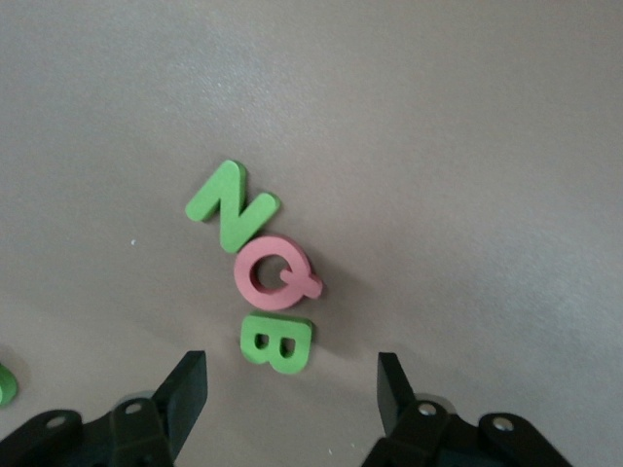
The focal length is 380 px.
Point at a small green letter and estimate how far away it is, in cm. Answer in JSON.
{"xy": [265, 331], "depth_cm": 16.8}
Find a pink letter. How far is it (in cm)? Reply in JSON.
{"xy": [302, 282], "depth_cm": 16.3}
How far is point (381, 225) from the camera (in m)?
0.165
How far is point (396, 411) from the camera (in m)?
0.119
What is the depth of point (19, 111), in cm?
16.9
